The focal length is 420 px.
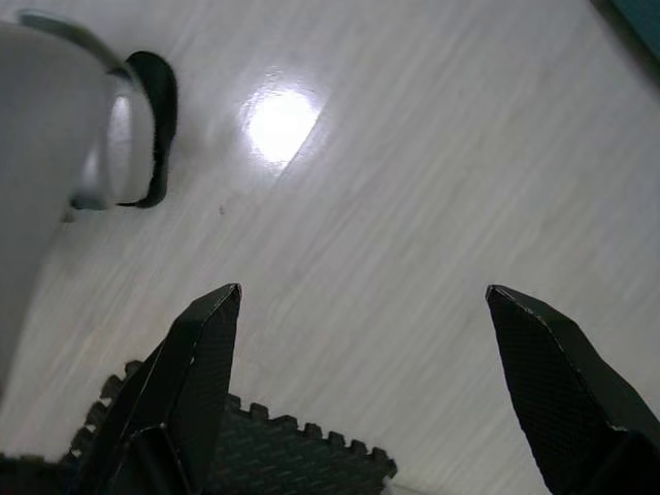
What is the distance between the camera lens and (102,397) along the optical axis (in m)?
0.615

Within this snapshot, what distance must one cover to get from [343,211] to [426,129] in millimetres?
173

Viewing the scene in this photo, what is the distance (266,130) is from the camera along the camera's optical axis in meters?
0.581

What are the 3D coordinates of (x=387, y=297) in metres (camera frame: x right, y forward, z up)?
(0.094, 0.683, -0.090)

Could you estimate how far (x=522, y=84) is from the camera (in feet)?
2.066

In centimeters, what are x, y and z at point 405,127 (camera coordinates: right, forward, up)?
(11.2, 61.5, 17.0)

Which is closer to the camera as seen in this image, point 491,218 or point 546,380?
point 546,380

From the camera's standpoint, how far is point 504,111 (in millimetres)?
636

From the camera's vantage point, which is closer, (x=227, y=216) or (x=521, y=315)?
(x=521, y=315)

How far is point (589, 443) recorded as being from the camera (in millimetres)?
69

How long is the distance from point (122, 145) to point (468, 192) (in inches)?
21.41

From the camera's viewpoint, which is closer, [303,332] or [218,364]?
[218,364]

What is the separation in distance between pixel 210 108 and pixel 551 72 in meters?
0.509

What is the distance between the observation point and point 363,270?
0.664 meters

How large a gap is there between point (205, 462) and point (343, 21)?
592 mm

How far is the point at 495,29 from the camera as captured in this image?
59.8 cm

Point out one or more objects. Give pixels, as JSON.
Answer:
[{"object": "black foam mat", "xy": [257, 448]}]

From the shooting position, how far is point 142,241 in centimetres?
58.4
